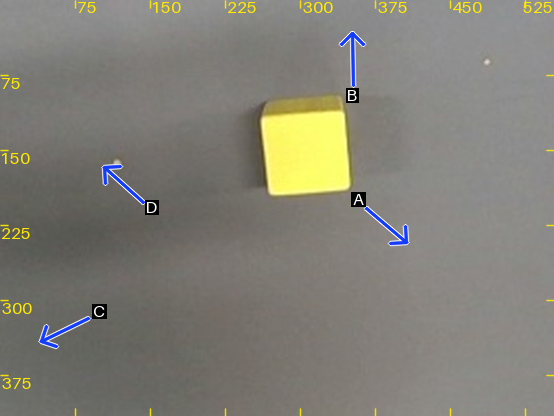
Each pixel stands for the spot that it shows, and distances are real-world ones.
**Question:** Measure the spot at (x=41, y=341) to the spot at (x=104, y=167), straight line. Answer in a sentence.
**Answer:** The real-world distance between the spot at (x=41, y=341) and the spot at (x=104, y=167) is approximately 14.3 cm.

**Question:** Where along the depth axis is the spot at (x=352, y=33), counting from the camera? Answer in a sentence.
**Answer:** The distance from the camera to the spot at (x=352, y=33) is 48.5 cm.

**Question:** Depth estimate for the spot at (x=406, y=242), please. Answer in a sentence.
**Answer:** The distance between the lens and the spot at (x=406, y=242) is 52.9 cm.

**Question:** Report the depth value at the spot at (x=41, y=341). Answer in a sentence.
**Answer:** The spot at (x=41, y=341) lies at roughly 57.0 cm from the camera.

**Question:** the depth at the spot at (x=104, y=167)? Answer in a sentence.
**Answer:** The spot at (x=104, y=167) has a depth from the camera of 52.3 cm.

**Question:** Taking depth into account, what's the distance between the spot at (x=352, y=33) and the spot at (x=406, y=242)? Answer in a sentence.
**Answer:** The direct distance between the spot at (x=352, y=33) and the spot at (x=406, y=242) works out to 14.4 cm.

